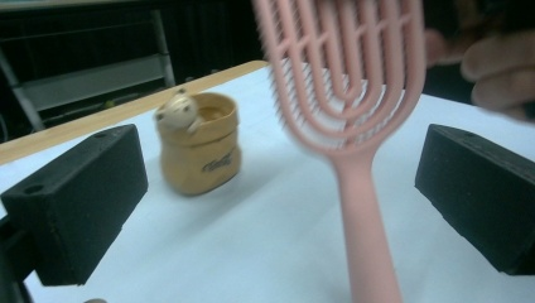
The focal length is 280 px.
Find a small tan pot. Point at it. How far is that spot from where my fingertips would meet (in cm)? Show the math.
Where the fingertips would meet: pixel (280, 140), depth ≈ 10.8 cm
Small tan pot: pixel (201, 154), depth ≈ 24.8 cm
Forward = object depth - fingertip depth = 24.8 - 10.8 = 14.0 cm
Right of the fingertips ≈ -6.5 cm
Down from the fingertips ≈ 0.7 cm
Total distance = √(forward² + right² + down²) = √(14.0² + (-6.5)² + 0.7²) = 15.5 cm
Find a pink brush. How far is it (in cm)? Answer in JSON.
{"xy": [345, 44], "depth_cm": 12.3}
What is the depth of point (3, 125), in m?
1.32
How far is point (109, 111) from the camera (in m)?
0.46
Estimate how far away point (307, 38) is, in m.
0.12
